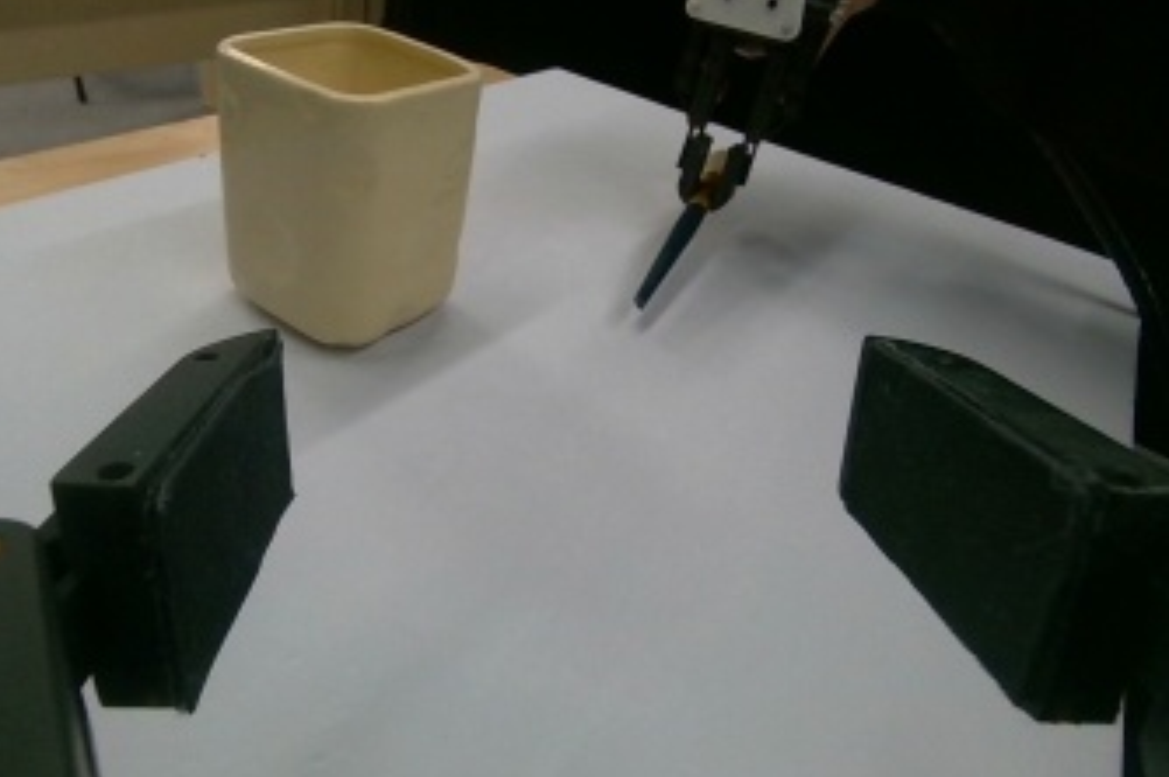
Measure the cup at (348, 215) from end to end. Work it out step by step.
True span ≈ 14.2 cm
Endpoints: (348, 22), (348, 344)
Span in pixels = 344 − 22 = 322 px
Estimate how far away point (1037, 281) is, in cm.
48.7
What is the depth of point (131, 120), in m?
2.182
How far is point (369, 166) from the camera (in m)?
0.273
